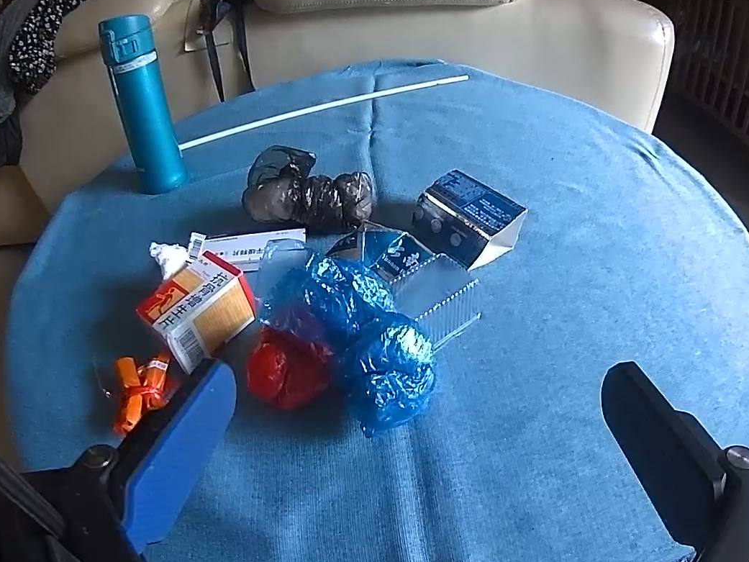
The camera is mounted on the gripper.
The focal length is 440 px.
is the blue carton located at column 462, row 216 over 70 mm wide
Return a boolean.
True
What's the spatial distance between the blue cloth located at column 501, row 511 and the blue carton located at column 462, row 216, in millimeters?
Approx. 243 mm.
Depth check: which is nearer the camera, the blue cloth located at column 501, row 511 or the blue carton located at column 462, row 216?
The blue cloth.
